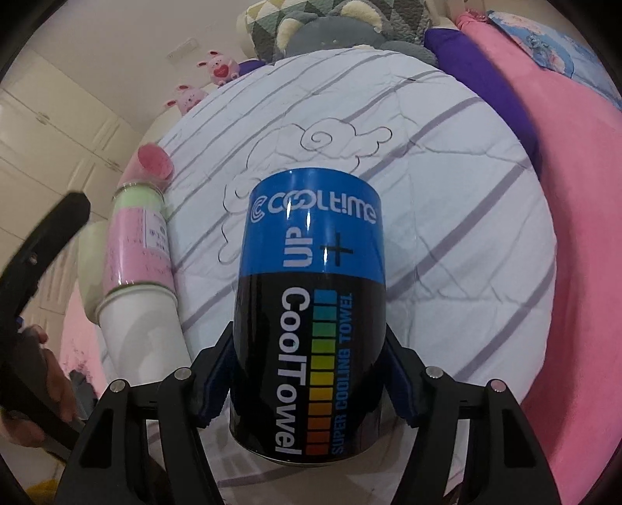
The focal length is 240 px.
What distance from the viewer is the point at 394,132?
0.480ft

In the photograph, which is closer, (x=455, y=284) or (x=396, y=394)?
(x=396, y=394)

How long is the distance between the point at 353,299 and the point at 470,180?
11.2 centimetres

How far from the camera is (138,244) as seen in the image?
0.157 m

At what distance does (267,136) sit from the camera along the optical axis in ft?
0.657

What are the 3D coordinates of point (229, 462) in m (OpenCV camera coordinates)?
(-0.055, 0.138, 0.120)

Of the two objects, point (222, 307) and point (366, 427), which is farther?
point (222, 307)

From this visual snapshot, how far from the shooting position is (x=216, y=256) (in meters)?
0.177

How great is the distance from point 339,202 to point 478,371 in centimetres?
10.3

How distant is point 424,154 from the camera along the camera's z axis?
132mm

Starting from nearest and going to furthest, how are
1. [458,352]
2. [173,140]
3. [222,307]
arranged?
[458,352]
[222,307]
[173,140]

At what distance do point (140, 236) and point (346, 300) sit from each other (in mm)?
177

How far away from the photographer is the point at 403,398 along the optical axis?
0.225 ft

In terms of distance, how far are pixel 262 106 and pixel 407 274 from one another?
0.238 m

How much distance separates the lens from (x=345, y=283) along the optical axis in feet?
0.252

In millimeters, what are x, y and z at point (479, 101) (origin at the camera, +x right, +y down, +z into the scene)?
(145, -139, 125)

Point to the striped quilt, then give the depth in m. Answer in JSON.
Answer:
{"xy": [446, 218], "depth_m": 0.116}

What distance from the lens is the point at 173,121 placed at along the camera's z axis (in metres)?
1.043
